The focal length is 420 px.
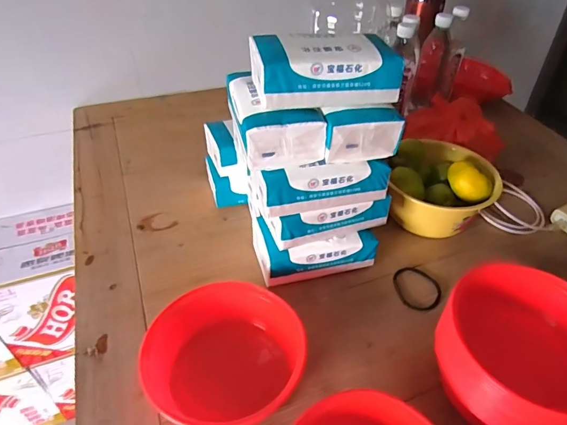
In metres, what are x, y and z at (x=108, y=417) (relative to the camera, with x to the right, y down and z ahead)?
(-0.181, 0.212, 0.448)

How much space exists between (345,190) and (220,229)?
0.784 feet

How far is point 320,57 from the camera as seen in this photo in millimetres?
447

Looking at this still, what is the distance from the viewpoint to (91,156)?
0.817 meters

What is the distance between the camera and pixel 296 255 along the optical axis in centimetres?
55.3

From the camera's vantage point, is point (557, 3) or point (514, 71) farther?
point (514, 71)

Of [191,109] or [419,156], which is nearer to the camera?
[419,156]

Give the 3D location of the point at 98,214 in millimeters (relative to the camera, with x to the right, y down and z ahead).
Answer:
(-295, 4, 693)

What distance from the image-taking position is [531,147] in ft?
2.770

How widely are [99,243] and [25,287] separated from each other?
455 millimetres

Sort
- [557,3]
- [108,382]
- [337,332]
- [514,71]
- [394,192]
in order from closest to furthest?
[108,382] < [337,332] < [394,192] < [557,3] < [514,71]

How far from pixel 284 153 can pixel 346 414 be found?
271 millimetres

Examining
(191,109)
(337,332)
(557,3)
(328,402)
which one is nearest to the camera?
(328,402)

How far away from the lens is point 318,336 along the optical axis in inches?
20.93

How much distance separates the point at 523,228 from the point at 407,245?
0.187 metres

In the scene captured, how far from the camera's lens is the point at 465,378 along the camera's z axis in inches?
15.73

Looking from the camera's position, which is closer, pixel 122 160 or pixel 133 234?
pixel 133 234

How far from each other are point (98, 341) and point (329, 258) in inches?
11.86

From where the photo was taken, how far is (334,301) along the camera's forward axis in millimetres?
575

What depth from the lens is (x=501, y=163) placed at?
80.3cm

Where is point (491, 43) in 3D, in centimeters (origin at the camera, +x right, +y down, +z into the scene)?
(71.9, -58.4, 143.1)

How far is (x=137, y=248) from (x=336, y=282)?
11.58 inches

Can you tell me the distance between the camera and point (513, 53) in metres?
1.418
